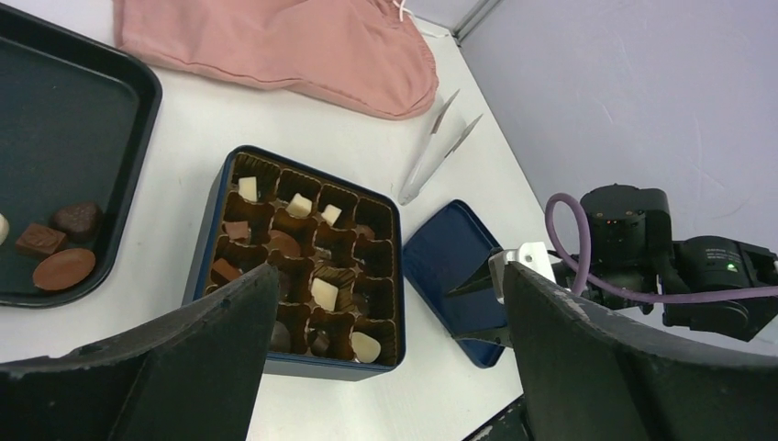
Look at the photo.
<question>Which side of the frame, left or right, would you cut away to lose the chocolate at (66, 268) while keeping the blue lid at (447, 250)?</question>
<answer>Left.</answer>
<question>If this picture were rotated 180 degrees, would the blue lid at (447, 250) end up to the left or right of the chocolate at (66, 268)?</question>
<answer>Left.</answer>
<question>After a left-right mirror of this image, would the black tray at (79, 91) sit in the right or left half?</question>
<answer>Right.</answer>
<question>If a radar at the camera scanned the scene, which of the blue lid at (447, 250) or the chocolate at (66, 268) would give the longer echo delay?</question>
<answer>The blue lid.</answer>
